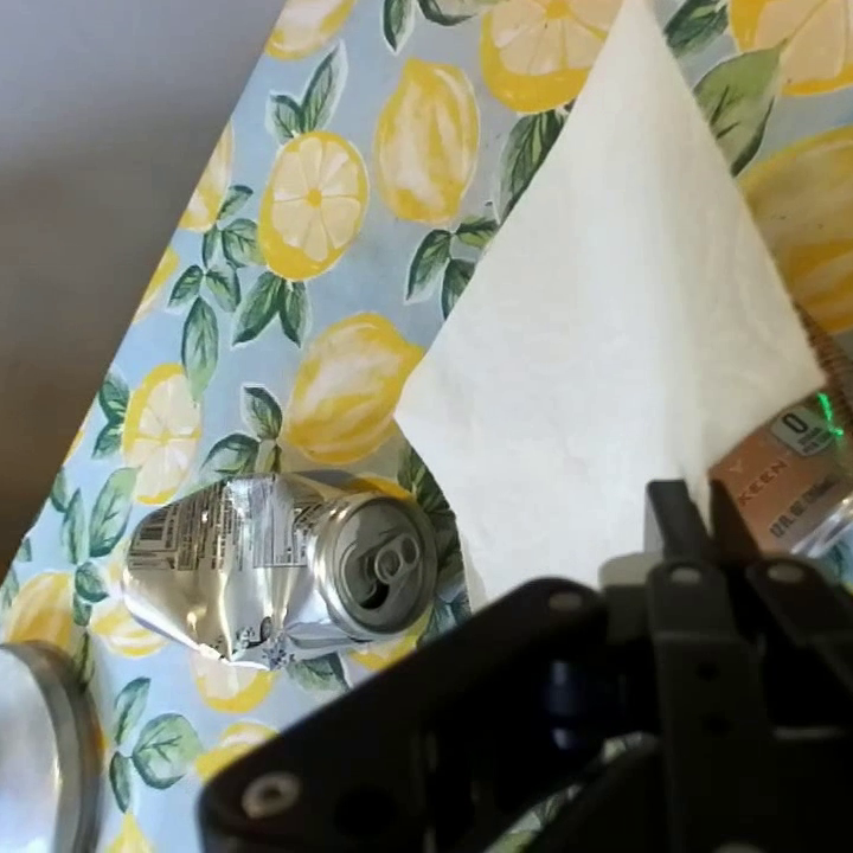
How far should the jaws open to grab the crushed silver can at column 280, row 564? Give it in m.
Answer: It measures about 0.079 m.
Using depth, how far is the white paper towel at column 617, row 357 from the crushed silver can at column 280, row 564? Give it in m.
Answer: 0.219 m or so.
